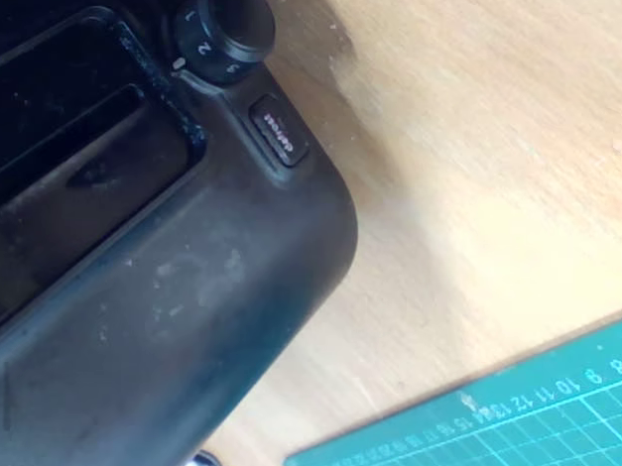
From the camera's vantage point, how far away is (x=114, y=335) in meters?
0.201

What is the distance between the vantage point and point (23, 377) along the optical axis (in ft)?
0.592

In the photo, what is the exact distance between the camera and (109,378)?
197 mm

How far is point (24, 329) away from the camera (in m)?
0.183

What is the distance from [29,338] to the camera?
18.4cm

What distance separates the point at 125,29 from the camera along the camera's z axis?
23.7cm

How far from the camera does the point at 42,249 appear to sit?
19.4 centimetres
